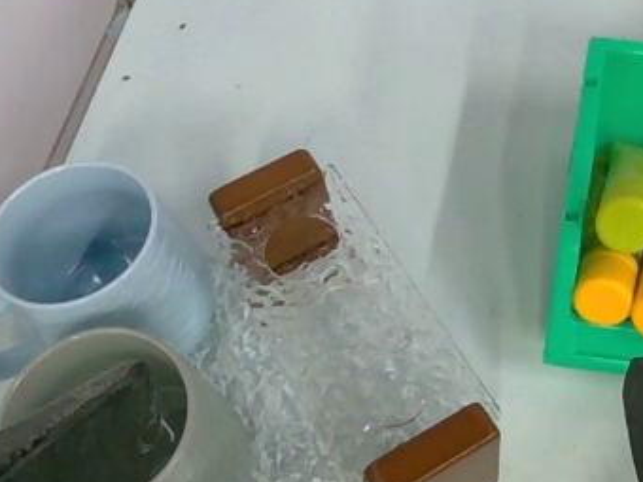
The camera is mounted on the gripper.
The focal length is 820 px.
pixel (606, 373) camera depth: 42.4 cm
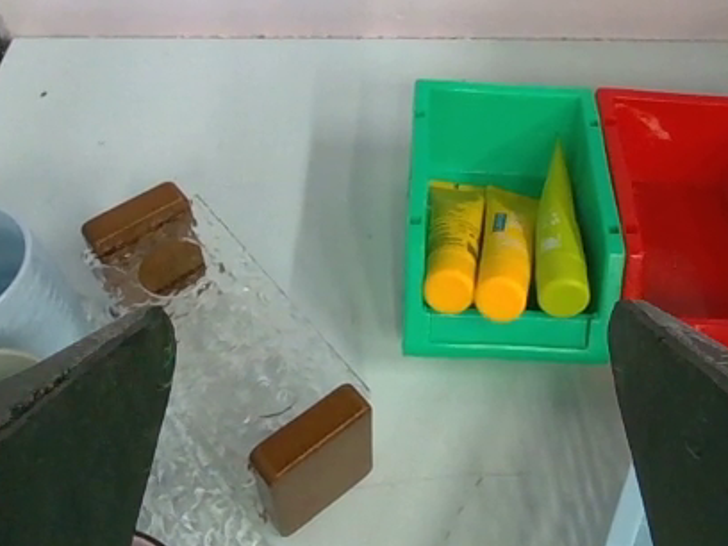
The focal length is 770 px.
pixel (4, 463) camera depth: 9.0 cm
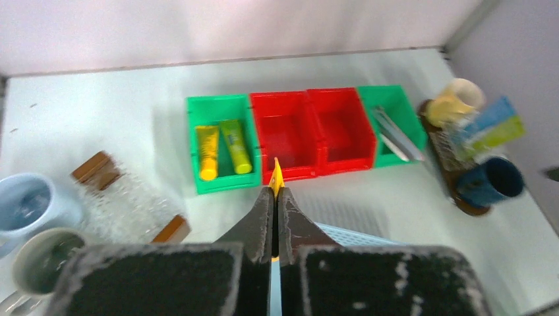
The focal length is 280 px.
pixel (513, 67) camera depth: 75.3 cm
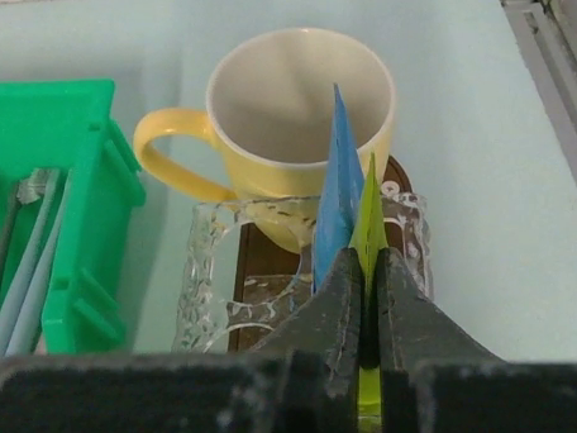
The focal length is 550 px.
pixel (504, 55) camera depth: 41.0 cm
